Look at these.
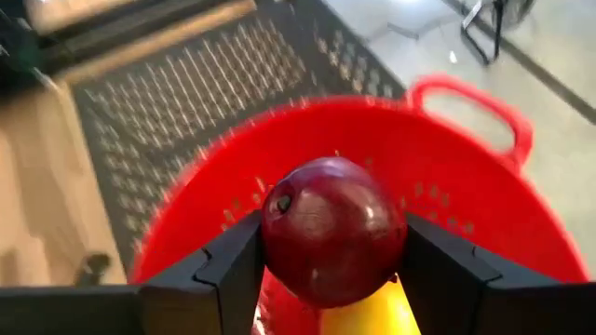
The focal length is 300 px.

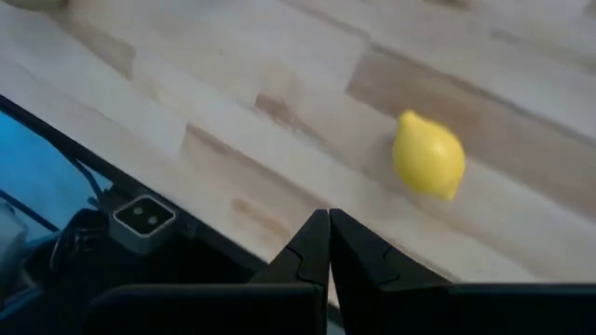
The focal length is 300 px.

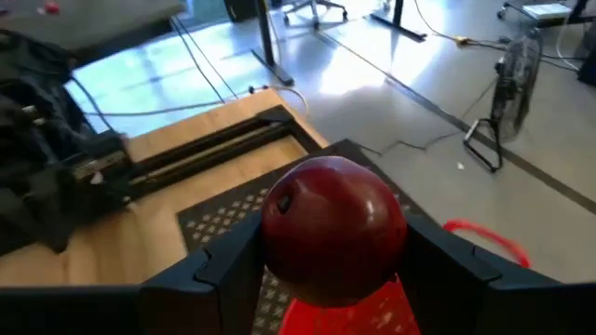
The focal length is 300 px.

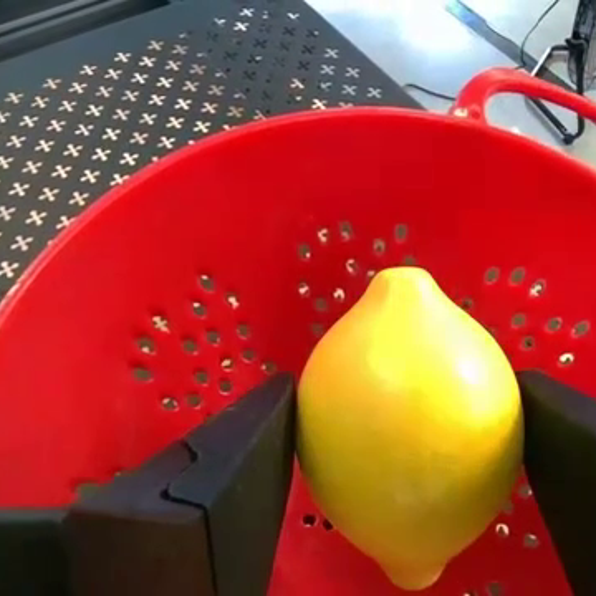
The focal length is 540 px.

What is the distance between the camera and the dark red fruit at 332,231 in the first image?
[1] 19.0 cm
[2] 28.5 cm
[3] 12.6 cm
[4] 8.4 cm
[4]
